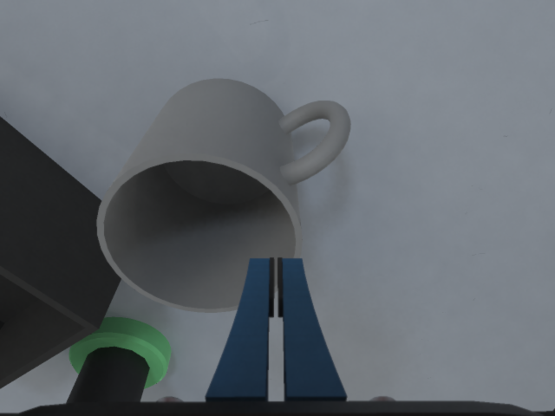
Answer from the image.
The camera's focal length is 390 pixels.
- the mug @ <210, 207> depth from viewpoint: 27.4 centimetres
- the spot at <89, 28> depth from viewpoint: 21.8 centimetres
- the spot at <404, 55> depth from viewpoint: 22.8 centimetres
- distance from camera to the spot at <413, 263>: 32.1 centimetres
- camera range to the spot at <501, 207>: 29.0 centimetres
